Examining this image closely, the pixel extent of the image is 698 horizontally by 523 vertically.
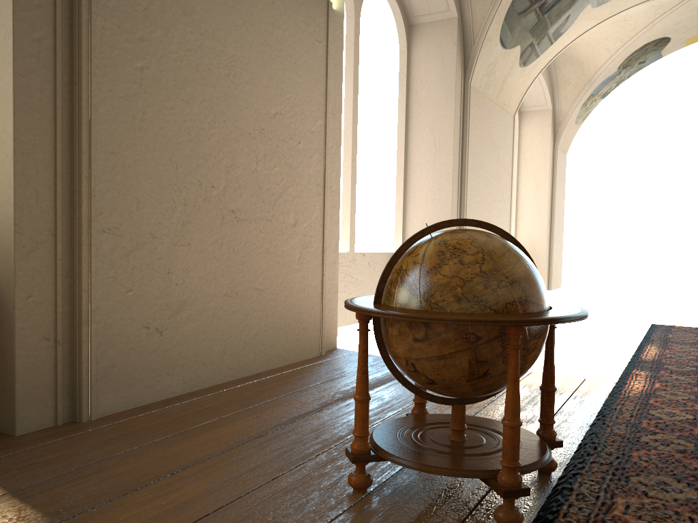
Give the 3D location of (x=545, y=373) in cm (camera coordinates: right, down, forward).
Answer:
(111, 57, 342)

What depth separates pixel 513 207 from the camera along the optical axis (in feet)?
58.5

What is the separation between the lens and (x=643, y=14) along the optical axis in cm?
1464

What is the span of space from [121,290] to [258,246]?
164cm

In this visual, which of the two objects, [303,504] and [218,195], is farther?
[218,195]

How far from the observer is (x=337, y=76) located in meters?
7.13

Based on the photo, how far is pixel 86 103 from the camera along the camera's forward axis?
13.6 feet

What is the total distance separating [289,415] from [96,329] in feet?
4.97

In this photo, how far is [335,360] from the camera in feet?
21.7

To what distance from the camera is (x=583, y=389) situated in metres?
5.55

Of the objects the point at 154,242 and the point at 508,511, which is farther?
the point at 154,242

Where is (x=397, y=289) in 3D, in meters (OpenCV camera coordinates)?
(0.25, 0.08, 3.05)

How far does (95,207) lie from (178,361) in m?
1.46

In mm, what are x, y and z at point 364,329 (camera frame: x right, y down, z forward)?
(79, 291, 3114)

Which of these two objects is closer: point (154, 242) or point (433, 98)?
point (154, 242)

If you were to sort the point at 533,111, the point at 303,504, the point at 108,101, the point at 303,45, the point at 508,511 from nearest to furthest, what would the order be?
1. the point at 508,511
2. the point at 303,504
3. the point at 108,101
4. the point at 303,45
5. the point at 533,111

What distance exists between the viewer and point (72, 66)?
4134 millimetres

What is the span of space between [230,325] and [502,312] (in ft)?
10.7

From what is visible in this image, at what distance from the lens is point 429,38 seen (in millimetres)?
10730

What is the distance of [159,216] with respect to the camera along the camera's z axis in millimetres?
4744

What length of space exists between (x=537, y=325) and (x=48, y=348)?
3.19 metres

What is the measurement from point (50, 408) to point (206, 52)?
3080 millimetres

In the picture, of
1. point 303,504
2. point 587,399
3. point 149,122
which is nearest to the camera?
point 303,504
